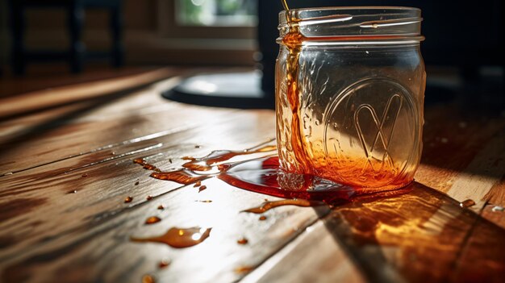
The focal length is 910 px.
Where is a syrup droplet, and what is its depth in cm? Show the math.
Location: (179, 237)
Endpoints: (131, 239), (210, 234)
Size in the image = sqrt((210 - 131)^2 + (239 - 234)^2) = 79 px
Real size: about 3.8 cm
Depth = focal length * real size / size in the image = 910 * 3.8 / 79 = 43.8 cm
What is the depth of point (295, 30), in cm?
51.3
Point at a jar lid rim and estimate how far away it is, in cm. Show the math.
Location: (355, 7)
Endpoints: (279, 12), (419, 9)
Size in the image = sqrt((419 - 279)^2 + (12 - 9)^2) = 140 px
Real size: about 7.6 cm
Depth = focal length * real size / size in the image = 910 * 7.6 / 140 = 49.4 cm
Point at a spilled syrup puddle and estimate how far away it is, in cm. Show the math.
Location: (257, 176)
Endpoints: (136, 160), (378, 191)
Size in the image = sqrt((378 - 136)^2 + (191 - 160)^2) = 244 px
Real size: about 14.4 cm
Depth = focal length * real size / size in the image = 910 * 14.4 / 244 = 53.7 cm
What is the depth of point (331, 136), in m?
0.516
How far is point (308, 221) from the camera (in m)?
0.460
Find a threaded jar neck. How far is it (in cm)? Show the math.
Location: (353, 26)
Endpoints: (279, 24), (419, 26)
Size in the image = sqrt((419 - 279)^2 + (26 - 24)^2) = 140 px
Real size: about 7.7 cm
Depth = focal length * real size / size in the image = 910 * 7.7 / 140 = 50.0 cm
